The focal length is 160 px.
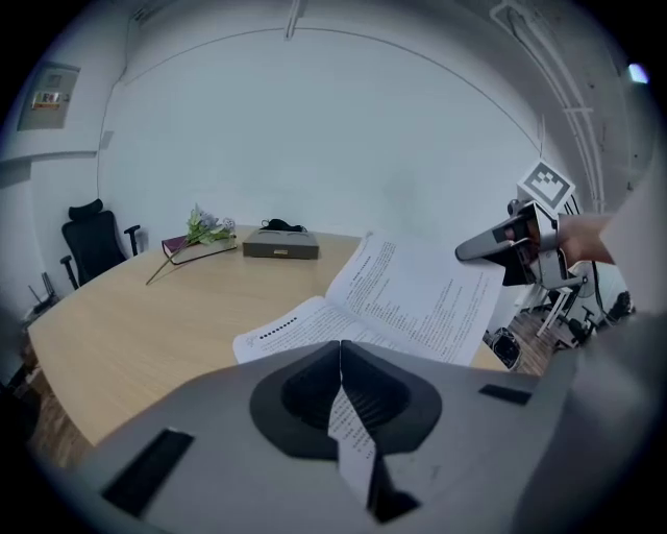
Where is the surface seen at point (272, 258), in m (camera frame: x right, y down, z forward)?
(-0.200, -0.024, 0.468)

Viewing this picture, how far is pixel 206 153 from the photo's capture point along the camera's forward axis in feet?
2.134

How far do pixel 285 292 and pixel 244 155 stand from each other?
2.863 feet

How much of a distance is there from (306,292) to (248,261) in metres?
0.223

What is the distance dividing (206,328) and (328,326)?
190 millimetres

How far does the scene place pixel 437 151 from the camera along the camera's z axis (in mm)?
758

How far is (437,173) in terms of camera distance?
0.814m

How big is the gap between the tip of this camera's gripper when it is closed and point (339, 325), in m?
0.132

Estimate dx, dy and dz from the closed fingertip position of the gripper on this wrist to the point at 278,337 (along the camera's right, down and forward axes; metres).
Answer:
(-0.089, 0.046, 0.091)

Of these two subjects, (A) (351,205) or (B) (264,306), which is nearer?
(B) (264,306)

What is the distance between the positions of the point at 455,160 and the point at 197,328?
1.412 m

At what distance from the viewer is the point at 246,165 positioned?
0.722 m

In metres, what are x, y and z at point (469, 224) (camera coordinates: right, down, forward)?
(0.996, -0.309, 0.957)

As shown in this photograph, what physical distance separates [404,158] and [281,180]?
28.31 inches

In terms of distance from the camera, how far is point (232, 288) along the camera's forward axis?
0.967 feet

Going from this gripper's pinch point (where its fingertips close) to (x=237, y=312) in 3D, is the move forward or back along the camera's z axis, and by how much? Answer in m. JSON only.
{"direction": "forward", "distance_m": 0.127}

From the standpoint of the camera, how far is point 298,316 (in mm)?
239

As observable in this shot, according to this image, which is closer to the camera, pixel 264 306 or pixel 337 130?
pixel 264 306

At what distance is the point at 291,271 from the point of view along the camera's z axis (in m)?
0.408

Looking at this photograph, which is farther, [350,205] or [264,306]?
[350,205]

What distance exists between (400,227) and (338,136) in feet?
2.139

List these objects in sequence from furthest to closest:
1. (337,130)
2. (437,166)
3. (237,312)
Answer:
1. (437,166)
2. (337,130)
3. (237,312)

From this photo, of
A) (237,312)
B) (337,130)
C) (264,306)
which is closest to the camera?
(237,312)

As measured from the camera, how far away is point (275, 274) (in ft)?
1.244

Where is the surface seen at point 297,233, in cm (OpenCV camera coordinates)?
(-15.8, -13.2, 61.5)

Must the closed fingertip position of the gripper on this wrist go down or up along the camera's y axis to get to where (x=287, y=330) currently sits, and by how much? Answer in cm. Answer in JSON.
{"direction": "down", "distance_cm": 4.0}

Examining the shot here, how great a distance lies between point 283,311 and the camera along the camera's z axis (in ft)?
0.863
